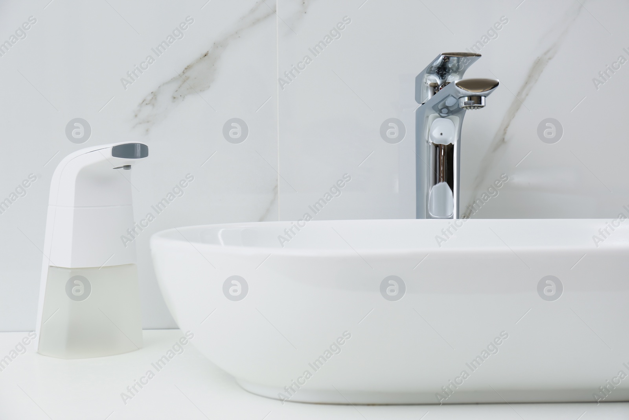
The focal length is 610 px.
Determine the length of the automatic soap dispenser at (91, 256). Use metres. ~0.192 metres.
Any idea how wide the transparent soap reservoir is (metres)? ~0.096 metres.
width check, the automatic soap dispenser at (91, 256) vs 0.2 metres: is it wider No.
How far from the camera would you say the automatic soap dispenser at (91, 256) is (metres)? ~0.555 metres.
